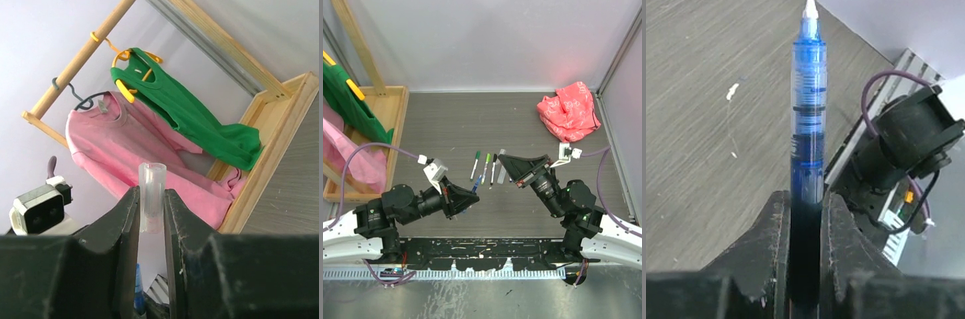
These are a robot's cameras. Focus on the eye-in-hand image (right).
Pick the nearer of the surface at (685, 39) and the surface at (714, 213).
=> the surface at (714, 213)
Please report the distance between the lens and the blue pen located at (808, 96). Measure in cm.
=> roughly 11.3 centimeters
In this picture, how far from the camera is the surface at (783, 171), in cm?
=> roughly 50.9 centimeters
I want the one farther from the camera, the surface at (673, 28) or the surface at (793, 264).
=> the surface at (673, 28)
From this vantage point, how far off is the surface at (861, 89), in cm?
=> roughly 65.4 centimeters
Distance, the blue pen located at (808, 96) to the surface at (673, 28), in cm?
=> roughly 47.9 centimeters
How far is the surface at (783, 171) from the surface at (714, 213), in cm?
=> roughly 10.4 centimeters
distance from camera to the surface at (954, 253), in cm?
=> roughly 57.4 centimeters
